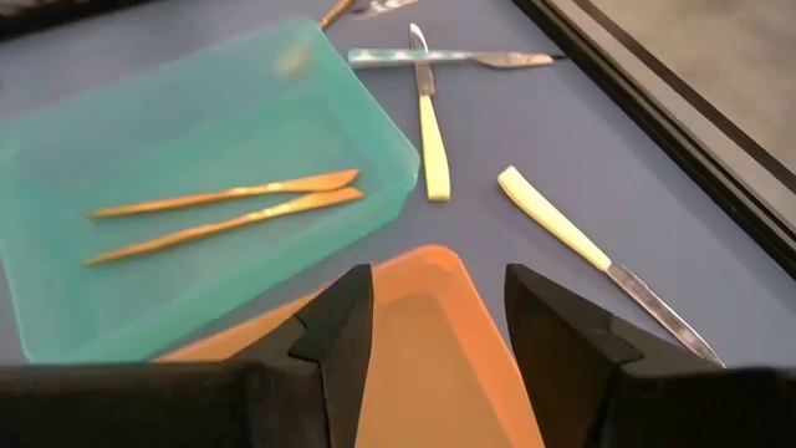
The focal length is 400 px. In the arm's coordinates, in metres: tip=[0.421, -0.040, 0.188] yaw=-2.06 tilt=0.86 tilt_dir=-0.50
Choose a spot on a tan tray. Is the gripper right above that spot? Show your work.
Tan tray: at (445, 398)
Spot straight below the gripper: (413, 383)
Error right in the image ~ 0.021 m
Error up in the image ~ -0.009 m
Image right, in the arm's axes = (cos(yaw), sin(yaw)) = (cos(-2.06), sin(-2.06)) = (-0.470, -0.883)
Image up, in the arm's axes = (-sin(yaw), cos(yaw)) = (0.883, -0.470)
Move = error right * image right + error up * image up = 0.021 * (-0.470, -0.883) + (-0.009) * (0.883, -0.470) = (-0.018, -0.014) m
Goal = tip + move = (0.421, -0.040) + (-0.018, -0.014) = (0.403, -0.054) m
Length of the move = sqrt((-0.018)**2 + (-0.014)**2) = 0.023 m
Lined up (within 0.02 m)? 0.023 >= 0.02, so no
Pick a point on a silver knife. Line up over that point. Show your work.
Silver knife: at (435, 159)
Spot straight below the gripper: (413, 383)
Error right in the image ~ 0.020 m
Error up in the image ~ 0.179 m
Image right, in the arm's axes = (cos(yaw), sin(yaw)) = (cos(-2.06), sin(-2.06)) = (-0.470, -0.883)
Image up, in the arm's axes = (-sin(yaw), cos(yaw)) = (0.883, -0.470)
Move = error right * image right + error up * image up = 0.020 * (-0.470, -0.883) + 0.179 * (0.883, -0.470) = (0.149, -0.102) m
Goal = tip + move = (0.421, -0.040) + (0.149, -0.102) = (0.570, -0.142) m
Length of the move = sqrt(0.149**2 + (-0.102)**2) = 0.181 m
Already lined up (within 0.02 m)? 0.181 >= 0.02, so no
